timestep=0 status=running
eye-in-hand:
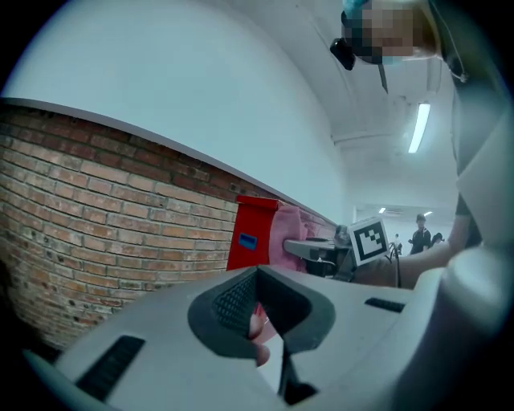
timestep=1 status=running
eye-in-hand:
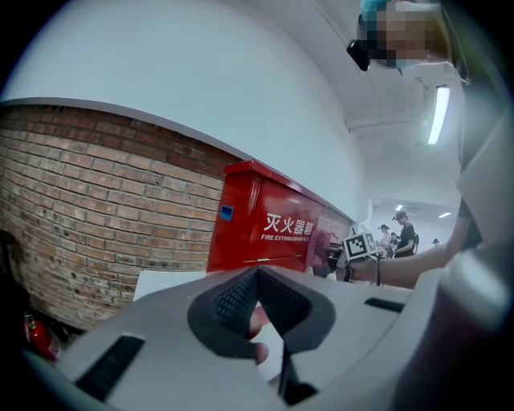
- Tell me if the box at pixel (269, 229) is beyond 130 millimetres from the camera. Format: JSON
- {"value": true}
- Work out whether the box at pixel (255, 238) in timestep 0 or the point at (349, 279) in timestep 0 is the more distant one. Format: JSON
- {"value": "box at pixel (255, 238) in timestep 0"}
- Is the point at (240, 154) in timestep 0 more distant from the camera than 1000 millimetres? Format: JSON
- {"value": false}
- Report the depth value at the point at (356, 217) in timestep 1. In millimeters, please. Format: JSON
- {"value_mm": 2247}
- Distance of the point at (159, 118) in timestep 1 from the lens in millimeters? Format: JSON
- {"value_mm": 329}
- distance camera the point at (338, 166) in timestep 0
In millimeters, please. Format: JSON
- {"value_mm": 2041}
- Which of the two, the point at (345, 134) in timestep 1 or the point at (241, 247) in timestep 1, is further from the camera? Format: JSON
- {"value": "point at (345, 134) in timestep 1"}
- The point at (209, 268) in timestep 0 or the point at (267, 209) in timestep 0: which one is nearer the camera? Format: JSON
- {"value": "point at (267, 209) in timestep 0"}
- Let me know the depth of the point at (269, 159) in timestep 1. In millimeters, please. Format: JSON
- {"value_mm": 650}
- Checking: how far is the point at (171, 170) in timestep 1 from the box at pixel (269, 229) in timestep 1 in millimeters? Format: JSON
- {"value_mm": 527}
